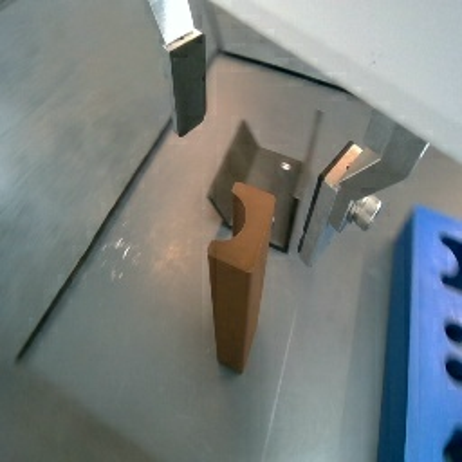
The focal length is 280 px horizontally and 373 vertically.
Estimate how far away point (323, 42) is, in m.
0.074
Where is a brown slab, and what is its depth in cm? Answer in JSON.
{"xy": [237, 266], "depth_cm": 16.3}
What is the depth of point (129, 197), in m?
0.389
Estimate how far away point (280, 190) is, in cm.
38.2
